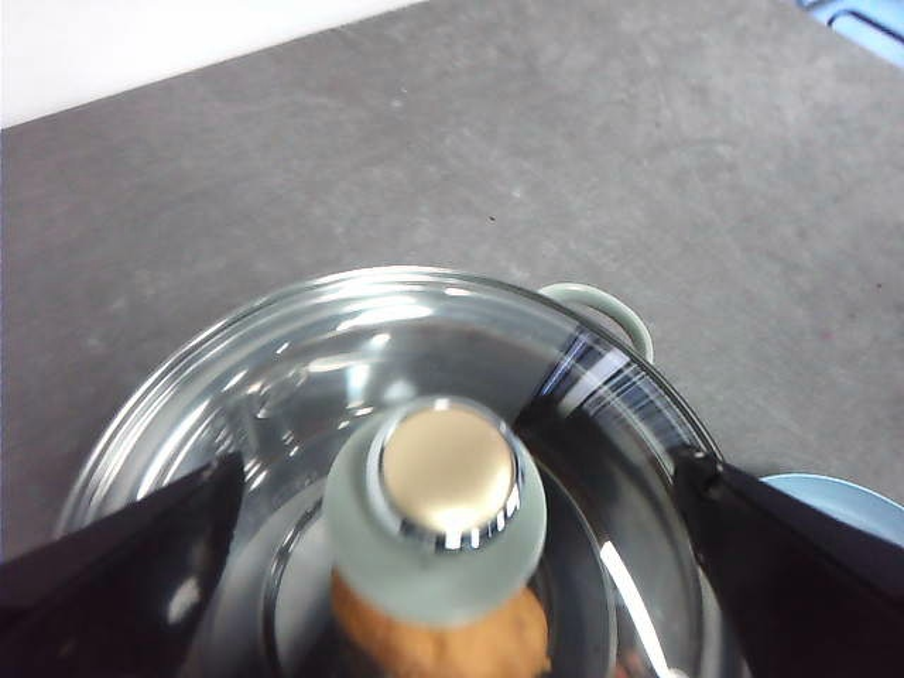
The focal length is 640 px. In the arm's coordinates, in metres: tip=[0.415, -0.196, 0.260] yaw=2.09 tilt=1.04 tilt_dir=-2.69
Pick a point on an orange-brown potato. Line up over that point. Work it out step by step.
Orange-brown potato: pixel (500, 646)
Spot straight below the gripper: (437, 589)
Error right in the picture: about 0.028 m
Error up in the picture: about 0.001 m
Picture right, in the arm's axes = (cos(yaw), sin(yaw)) = (cos(2.09), sin(2.09)) = (-0.496, 0.868)
Picture up, in the arm's axes = (-sin(yaw), cos(yaw)) = (-0.868, -0.496)
Move = error right * picture right + error up * picture up = 0.028 * (-0.496, 0.868) + 0.001 * (-0.868, -0.496) = (-0.015, 0.024) m
Goal = tip + move = (0.415, -0.196) + (-0.015, 0.024) = (0.400, -0.172) m
Length of the move = sqrt((-0.015)^2 + 0.024^2) = 0.028 m
Lined up to begin with (within 0.02 m)? 0.028 >= 0.02, so no
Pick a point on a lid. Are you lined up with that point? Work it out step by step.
Lid: pixel (312, 366)
Spot straight below the gripper: (437, 589)
Error right in the picture: about -0.054 m
Error up in the picture: about 0.103 m
Picture right, in the arm's axes = (cos(yaw), sin(yaw)) = (cos(2.09), sin(2.09)) = (-0.496, 0.868)
Picture up, in the arm's axes = (-sin(yaw), cos(yaw)) = (-0.868, -0.496)
Move = error right * picture right + error up * picture up = -0.054 * (-0.496, 0.868) + 0.103 * (-0.868, -0.496) = (-0.063, -0.098) m
Goal = tip + move = (0.415, -0.196) + (-0.063, -0.098) = (0.352, -0.294) m
Length of the move = sqrt((-0.063)^2 + (-0.098)^2) = 0.117 m
Lined up (within 0.02 m)? 0.117 >= 0.02, so no
